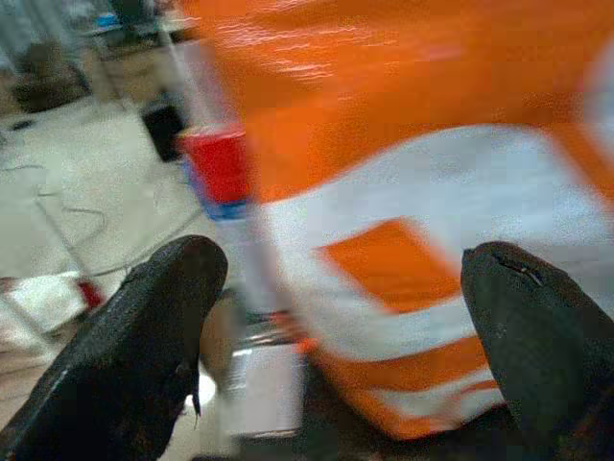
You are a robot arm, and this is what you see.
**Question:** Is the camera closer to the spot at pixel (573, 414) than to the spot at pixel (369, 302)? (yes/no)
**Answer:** Yes.

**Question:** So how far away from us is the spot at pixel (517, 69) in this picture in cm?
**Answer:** 15.4 centimeters.

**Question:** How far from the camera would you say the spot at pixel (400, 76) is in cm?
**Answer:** 16.4 centimeters.

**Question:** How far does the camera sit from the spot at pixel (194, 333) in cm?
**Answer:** 8.0 centimeters.

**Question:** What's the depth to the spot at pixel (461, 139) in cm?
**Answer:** 17.1 centimeters.

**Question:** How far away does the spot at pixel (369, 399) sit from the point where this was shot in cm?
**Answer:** 31.5 centimeters.

